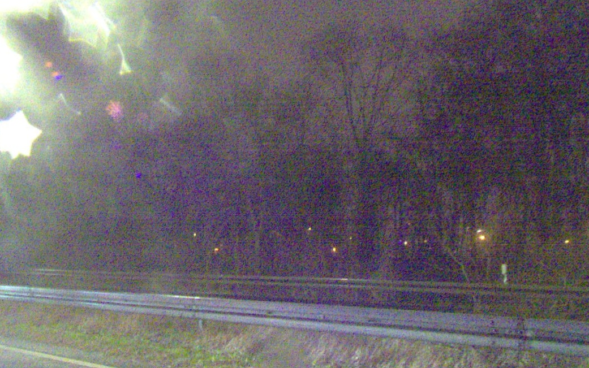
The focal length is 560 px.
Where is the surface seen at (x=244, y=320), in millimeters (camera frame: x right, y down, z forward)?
(-637, 1700, 7136)

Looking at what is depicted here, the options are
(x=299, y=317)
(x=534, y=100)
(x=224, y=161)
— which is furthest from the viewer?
(x=534, y=100)

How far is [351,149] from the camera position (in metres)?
42.6

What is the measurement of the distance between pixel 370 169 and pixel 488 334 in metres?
36.3

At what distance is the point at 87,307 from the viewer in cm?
873

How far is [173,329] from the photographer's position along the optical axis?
8435 millimetres

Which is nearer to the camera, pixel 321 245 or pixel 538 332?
pixel 538 332

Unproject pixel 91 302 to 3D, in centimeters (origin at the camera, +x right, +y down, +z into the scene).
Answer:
(-329, 185, 870)

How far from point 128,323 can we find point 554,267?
46.1 ft

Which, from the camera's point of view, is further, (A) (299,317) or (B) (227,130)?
(B) (227,130)

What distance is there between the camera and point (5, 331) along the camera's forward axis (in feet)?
28.6

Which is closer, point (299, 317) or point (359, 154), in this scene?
point (299, 317)

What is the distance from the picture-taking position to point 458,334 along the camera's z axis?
19.2ft

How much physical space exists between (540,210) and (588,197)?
4210 millimetres

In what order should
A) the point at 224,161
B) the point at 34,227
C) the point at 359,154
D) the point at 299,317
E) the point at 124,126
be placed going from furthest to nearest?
1. the point at 124,126
2. the point at 359,154
3. the point at 34,227
4. the point at 224,161
5. the point at 299,317

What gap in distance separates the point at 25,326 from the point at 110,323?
1953mm

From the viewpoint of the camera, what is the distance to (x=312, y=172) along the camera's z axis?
2655 centimetres

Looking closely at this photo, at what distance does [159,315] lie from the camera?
25.8 ft

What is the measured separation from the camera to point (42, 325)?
9.04 metres

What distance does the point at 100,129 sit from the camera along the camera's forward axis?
46025 millimetres

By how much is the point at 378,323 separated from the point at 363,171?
3802 centimetres

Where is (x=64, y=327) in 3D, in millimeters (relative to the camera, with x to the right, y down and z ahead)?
(-3782, 2287, 8728)

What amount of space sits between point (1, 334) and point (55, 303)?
3.37ft
